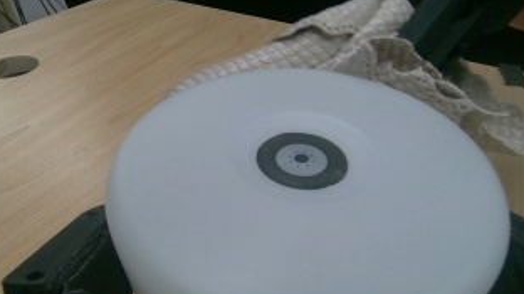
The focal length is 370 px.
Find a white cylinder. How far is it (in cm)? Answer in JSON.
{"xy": [313, 249], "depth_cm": 5.2}
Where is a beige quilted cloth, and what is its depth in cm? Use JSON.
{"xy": [345, 41], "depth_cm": 11.6}
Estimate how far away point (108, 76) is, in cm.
35.0
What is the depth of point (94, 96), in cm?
32.3
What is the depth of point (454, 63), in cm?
11.5
